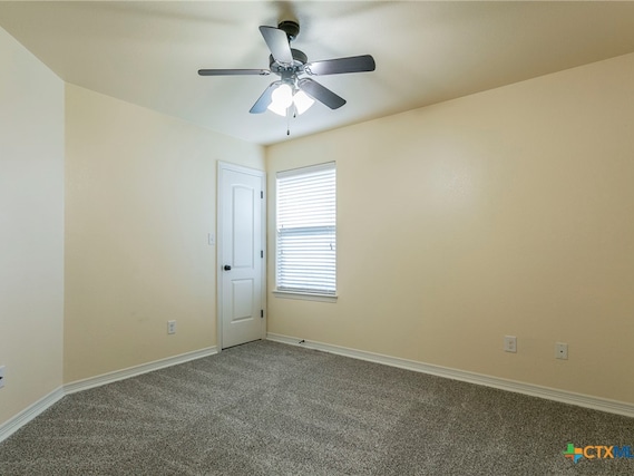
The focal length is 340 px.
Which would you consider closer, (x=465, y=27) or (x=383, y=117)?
(x=465, y=27)

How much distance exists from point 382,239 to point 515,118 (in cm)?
149

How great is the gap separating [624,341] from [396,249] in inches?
68.2

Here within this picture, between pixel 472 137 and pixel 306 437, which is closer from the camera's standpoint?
pixel 306 437

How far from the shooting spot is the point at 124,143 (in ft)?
9.62

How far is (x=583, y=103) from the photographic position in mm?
2539

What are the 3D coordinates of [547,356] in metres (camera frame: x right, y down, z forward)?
(1.74, 0.90, 2.64)

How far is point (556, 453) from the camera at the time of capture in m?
1.94

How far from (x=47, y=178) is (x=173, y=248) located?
1199 millimetres

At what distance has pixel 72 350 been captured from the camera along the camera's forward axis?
2581 millimetres

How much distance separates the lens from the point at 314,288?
13.0ft

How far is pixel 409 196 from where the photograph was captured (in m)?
3.29

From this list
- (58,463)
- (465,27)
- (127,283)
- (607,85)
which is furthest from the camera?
(127,283)

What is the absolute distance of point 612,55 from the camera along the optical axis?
2.41 meters

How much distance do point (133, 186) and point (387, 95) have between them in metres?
2.40

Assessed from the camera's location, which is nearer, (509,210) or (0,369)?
(0,369)

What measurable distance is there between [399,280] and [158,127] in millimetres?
2763

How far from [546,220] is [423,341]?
143 cm

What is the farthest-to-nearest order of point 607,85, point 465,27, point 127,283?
1. point 127,283
2. point 607,85
3. point 465,27

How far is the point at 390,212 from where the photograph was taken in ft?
11.1

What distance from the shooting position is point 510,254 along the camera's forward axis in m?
2.79

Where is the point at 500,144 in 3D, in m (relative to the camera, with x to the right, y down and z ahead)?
(1.50, -0.77, 2.84)

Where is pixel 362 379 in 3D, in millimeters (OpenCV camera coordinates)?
(393, 1233, 2960)
